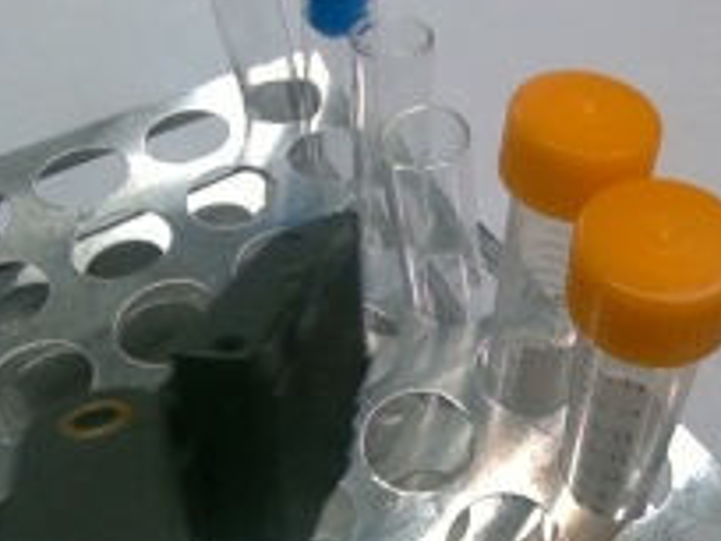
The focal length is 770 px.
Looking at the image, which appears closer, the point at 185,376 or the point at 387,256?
the point at 185,376

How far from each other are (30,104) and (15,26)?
57 millimetres

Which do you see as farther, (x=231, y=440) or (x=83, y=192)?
(x=83, y=192)

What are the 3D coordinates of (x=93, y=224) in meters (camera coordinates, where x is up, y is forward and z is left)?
(0.009, 0.166, 0.052)

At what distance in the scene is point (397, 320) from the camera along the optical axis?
0.144 meters

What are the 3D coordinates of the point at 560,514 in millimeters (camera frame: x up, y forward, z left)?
(-38, 117, -31)

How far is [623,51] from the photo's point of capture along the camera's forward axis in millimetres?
318

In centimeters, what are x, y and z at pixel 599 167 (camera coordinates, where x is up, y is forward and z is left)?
(1.3, 9.4, -3.0)

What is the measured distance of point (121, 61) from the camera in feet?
1.084

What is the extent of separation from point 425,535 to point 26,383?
0.242ft

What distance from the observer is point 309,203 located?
0.165 m

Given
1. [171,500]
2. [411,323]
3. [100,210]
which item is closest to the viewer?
[171,500]

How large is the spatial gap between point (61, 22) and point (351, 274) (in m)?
0.301

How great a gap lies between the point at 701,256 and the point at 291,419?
4.9cm

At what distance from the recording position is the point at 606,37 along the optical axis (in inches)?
12.85

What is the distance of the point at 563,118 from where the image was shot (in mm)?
97

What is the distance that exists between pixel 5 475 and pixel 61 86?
8.91 inches

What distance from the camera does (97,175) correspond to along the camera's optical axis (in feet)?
0.585

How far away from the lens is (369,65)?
13.6 cm

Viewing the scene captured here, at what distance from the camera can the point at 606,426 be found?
4.07 inches

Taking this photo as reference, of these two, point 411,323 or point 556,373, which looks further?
point 411,323

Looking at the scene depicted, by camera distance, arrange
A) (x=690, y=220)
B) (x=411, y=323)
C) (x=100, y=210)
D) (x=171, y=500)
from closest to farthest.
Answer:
1. (x=171, y=500)
2. (x=690, y=220)
3. (x=411, y=323)
4. (x=100, y=210)

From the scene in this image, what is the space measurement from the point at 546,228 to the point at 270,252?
0.120 ft
